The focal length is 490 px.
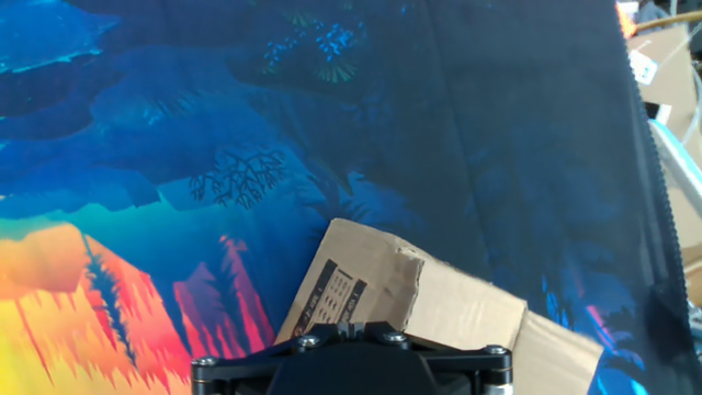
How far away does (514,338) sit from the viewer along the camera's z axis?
325 mm

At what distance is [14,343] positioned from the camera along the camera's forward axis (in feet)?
1.20

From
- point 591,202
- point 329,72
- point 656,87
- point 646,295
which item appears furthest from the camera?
point 656,87

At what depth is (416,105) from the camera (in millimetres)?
452

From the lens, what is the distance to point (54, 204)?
0.37 meters

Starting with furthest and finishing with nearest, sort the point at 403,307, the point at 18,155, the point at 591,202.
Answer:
the point at 591,202
the point at 18,155
the point at 403,307

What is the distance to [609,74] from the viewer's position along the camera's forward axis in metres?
0.52

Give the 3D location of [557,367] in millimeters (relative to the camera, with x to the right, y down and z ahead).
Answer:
(131, 105, 324)

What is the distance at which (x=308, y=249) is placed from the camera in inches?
16.97

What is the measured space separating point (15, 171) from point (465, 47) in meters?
0.38

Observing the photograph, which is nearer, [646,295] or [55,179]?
[55,179]

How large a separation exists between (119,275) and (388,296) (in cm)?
21.9

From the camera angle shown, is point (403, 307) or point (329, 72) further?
point (329, 72)

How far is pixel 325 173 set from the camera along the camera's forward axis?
1.412 feet

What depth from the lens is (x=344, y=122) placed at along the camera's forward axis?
0.43 m

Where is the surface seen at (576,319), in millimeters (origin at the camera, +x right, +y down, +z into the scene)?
(235, 122, 529)

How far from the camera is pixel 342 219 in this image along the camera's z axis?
1.364 ft

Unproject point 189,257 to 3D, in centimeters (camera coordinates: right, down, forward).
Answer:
(-13.4, 4.2, 40.0)

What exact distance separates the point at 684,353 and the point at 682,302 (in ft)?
0.23

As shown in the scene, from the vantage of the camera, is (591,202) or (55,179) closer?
(55,179)

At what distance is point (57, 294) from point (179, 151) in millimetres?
139

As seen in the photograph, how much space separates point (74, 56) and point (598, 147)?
488 millimetres

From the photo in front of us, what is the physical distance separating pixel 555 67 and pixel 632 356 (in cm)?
33.2
